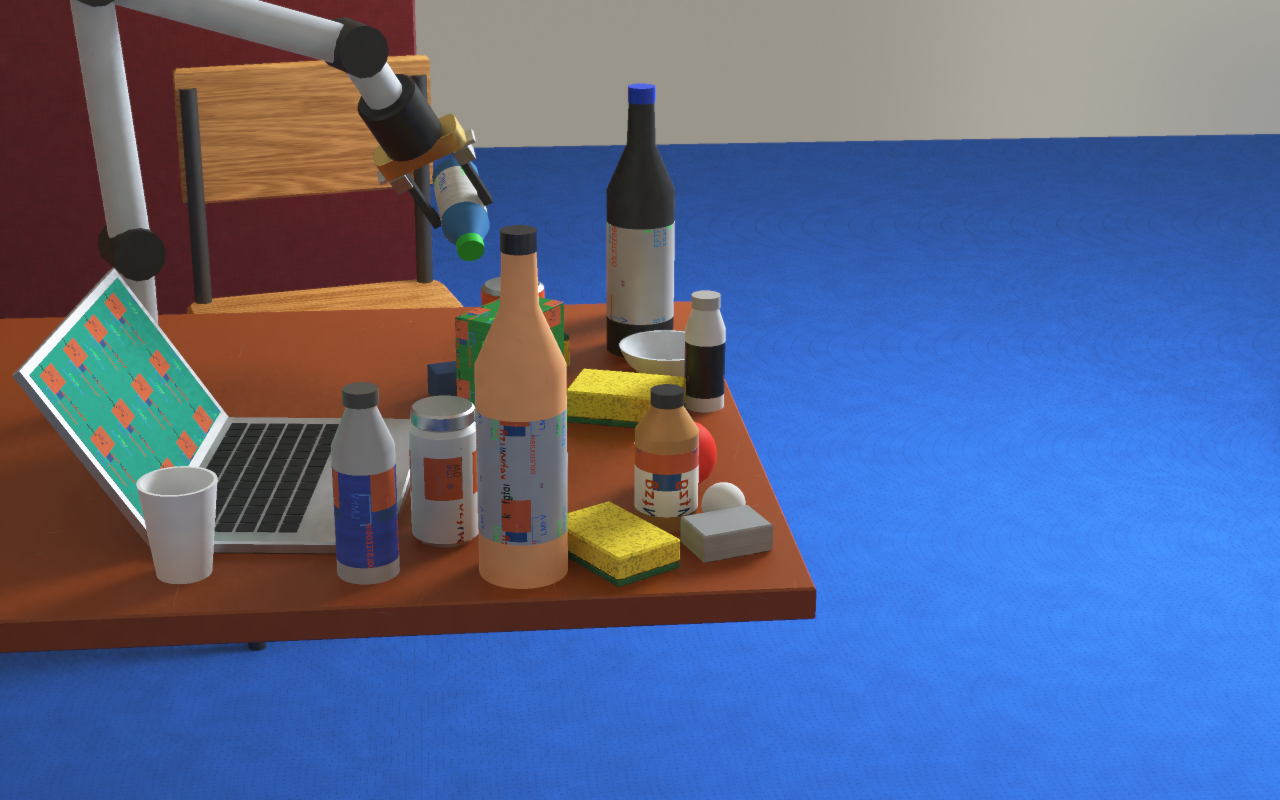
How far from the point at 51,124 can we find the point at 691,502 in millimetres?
2151

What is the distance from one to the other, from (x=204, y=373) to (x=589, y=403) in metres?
0.451

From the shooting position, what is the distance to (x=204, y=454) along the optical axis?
6.168 feet

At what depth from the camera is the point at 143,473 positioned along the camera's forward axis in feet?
5.715

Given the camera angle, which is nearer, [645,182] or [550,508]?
[550,508]

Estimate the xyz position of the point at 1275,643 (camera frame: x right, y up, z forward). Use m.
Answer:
(1.019, -0.391, 3.128)

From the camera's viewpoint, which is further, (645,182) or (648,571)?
(645,182)

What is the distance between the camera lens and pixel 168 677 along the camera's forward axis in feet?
9.832

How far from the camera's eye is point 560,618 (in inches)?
64.08

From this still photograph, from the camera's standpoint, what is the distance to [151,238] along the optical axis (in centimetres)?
197.0

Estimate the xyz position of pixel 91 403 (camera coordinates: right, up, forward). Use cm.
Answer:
(-48.5, -0.3, 172.5)

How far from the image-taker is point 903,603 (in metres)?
3.254

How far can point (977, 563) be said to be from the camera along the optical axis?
11.167 feet

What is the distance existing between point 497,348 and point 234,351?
71.6cm

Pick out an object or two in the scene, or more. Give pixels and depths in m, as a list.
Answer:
- bowl [656, 352]: 2.175 m
- laptop [176, 421]: 1.863 m

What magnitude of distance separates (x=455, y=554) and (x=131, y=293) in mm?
477

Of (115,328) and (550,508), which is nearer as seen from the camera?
(550,508)

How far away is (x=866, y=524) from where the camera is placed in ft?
11.672
